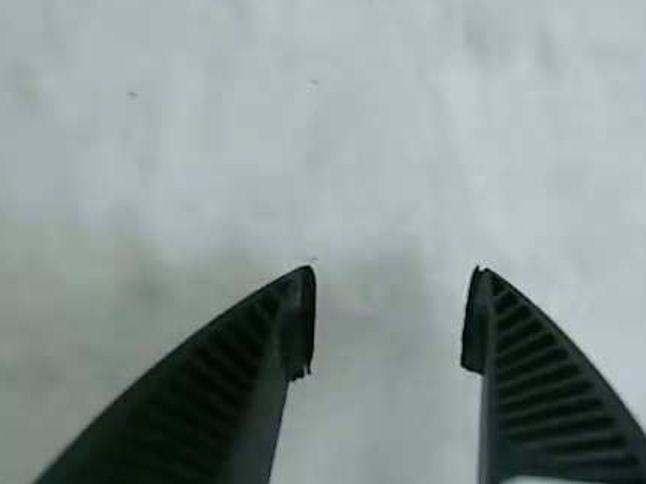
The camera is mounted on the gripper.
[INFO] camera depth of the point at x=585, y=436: 9.1 cm
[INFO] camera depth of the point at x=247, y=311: 12.0 cm
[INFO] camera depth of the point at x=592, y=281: 16.2 cm
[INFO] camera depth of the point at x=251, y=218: 15.3 cm
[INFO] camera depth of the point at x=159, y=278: 15.1 cm
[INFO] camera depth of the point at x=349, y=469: 15.5 cm
